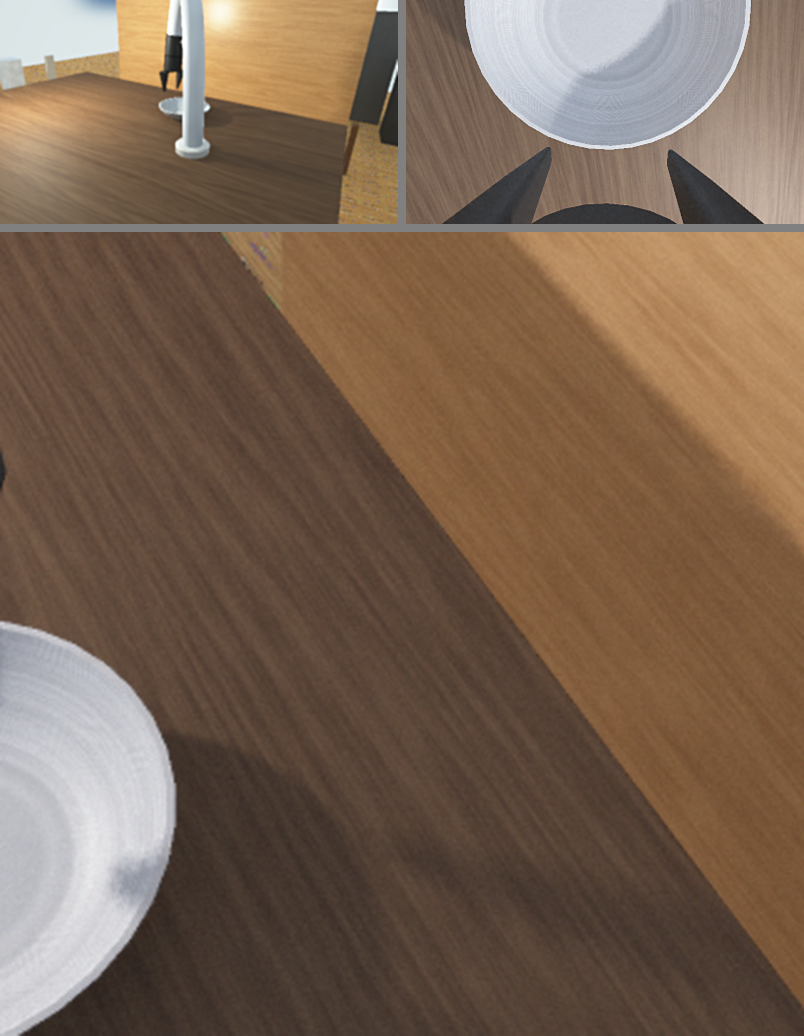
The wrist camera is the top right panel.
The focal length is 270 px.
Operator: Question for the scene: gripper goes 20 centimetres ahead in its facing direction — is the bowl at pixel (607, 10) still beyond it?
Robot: No.
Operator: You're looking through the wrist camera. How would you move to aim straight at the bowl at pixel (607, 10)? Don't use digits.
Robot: Zero centimetres to the left, then eight centimetres up.
